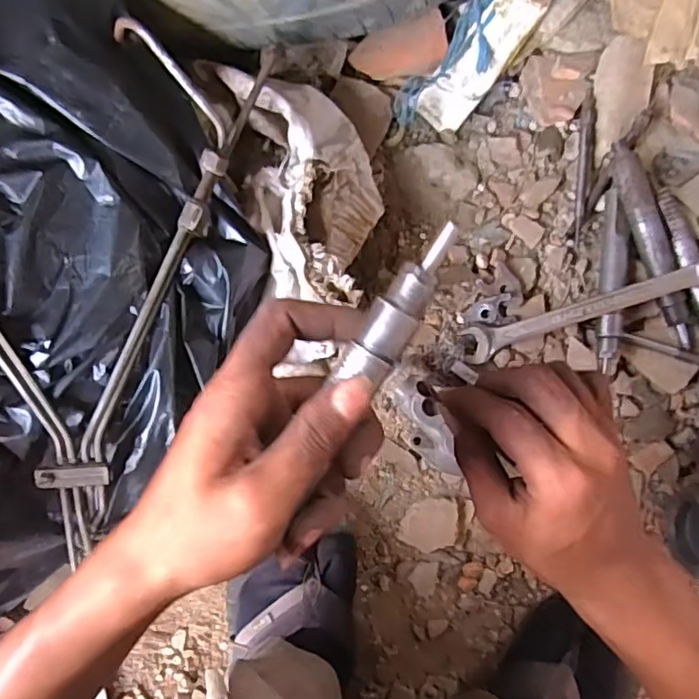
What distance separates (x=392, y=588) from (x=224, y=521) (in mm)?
351

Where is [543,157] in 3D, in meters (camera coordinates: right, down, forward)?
(0.160, -0.155, 0.518)

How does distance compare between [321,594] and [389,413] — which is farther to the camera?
[389,413]

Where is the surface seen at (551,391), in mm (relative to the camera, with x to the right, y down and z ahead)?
(97, 23, 286)

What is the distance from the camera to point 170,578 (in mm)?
211

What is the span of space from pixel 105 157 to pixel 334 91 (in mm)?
209

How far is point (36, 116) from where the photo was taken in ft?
1.178

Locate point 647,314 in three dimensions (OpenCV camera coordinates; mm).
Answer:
(246, -24, 501)

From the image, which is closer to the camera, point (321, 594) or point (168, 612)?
point (321, 594)

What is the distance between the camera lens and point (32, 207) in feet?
1.193

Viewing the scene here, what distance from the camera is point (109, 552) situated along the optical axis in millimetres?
222

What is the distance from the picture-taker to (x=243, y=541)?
202mm

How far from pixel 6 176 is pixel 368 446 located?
28.9 cm

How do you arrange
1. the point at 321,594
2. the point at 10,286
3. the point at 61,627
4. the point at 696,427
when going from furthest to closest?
the point at 696,427 > the point at 321,594 > the point at 10,286 > the point at 61,627

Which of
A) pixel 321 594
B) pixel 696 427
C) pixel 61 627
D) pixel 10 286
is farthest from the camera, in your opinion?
pixel 696 427

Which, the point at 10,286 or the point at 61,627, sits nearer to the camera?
the point at 61,627

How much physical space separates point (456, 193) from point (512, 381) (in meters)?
0.259

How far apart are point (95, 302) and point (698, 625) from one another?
0.397 m

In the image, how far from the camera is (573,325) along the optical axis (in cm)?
50.6

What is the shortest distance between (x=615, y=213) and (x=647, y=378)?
0.139m

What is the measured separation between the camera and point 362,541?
51.2 centimetres

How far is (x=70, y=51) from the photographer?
36.6 cm

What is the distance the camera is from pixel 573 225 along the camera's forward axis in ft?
1.688
